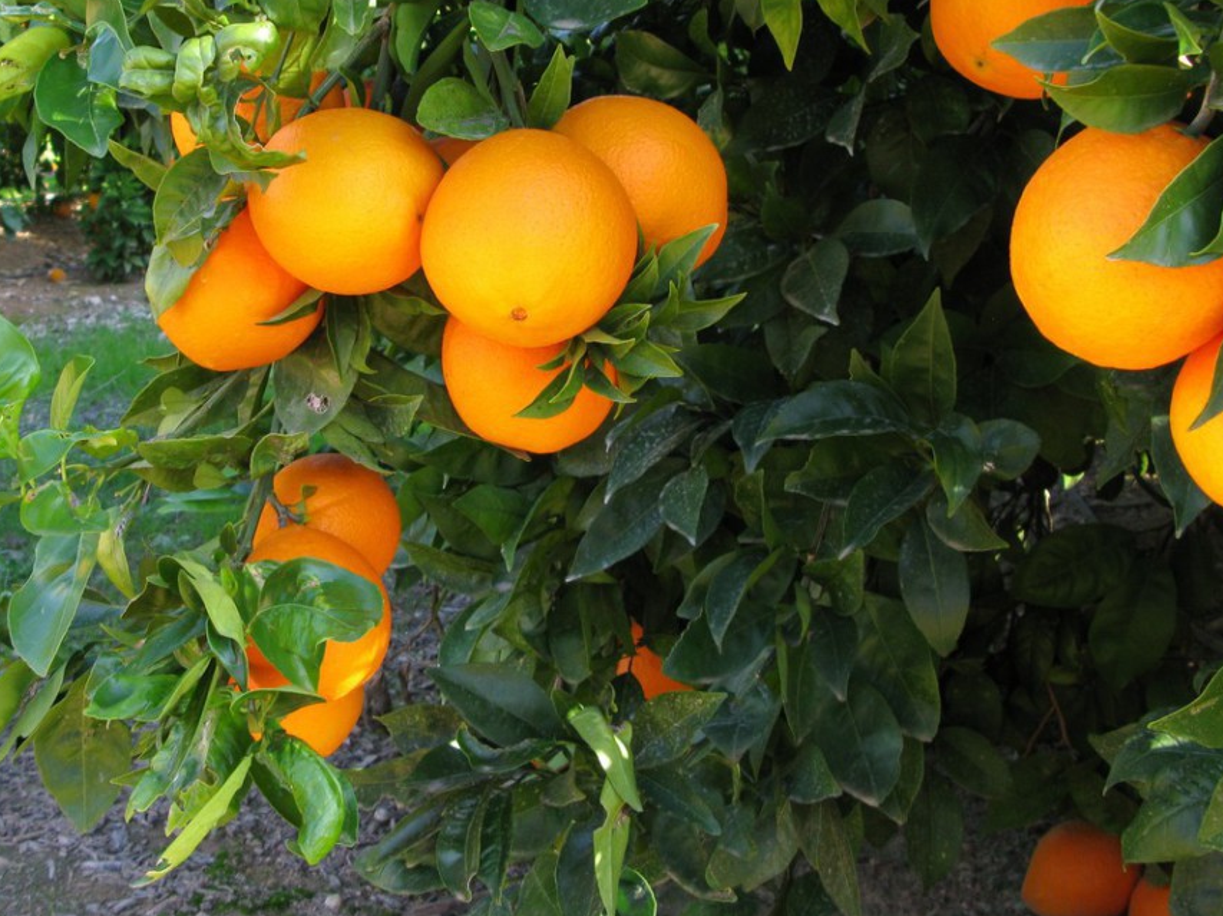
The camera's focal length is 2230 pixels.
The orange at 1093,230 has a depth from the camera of 77.0 centimetres.
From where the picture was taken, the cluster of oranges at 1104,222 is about 76.7 centimetres away.
